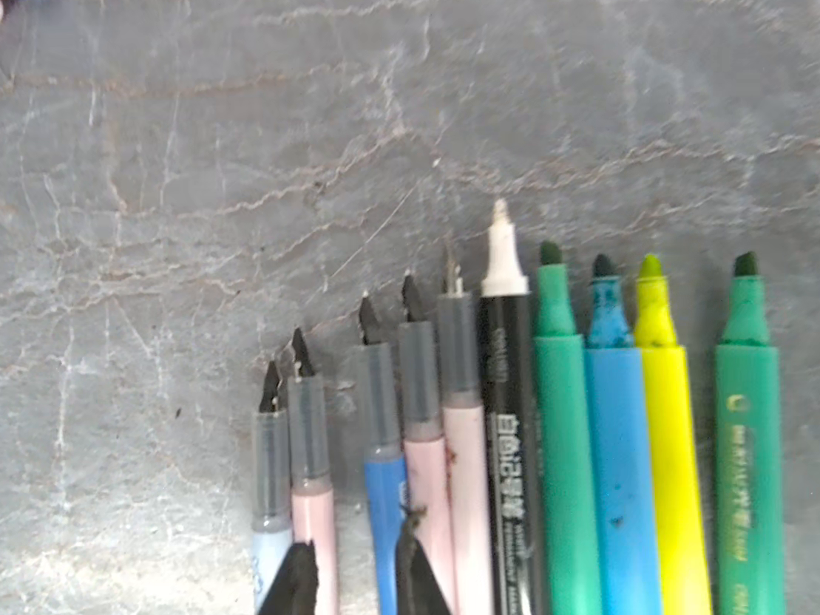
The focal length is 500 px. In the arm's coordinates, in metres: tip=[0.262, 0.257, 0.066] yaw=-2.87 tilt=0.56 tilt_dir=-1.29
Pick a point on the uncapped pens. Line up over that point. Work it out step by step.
Uncapped pens: at (546, 474)
Going straight down, the gripper lands at: (347, 484)
Gap right in the image ≈ 0.056 m
Gap up in the image ≈ 0.005 m
Image right, in the arm's axes = (cos(yaw), sin(yaw)) = (cos(-2.87), sin(-2.87)) = (-0.963, -0.268)
Image up, in the arm's axes = (-sin(yaw), cos(yaw)) = (0.268, -0.963)
Move = gap right · image right + gap up · image up = 0.056 · (-0.963, -0.268) + 0.005 · (0.268, -0.963) = (-0.053, -0.020) m
Target = tip + move = (0.262, 0.257) + (-0.053, -0.020) = (0.209, 0.237) m
Distance to move = √((-0.053)² + (-0.020)²) = 0.057 m
Lined up to begin with (within 0.02 m)? 0.057 ≥ 0.02, so no
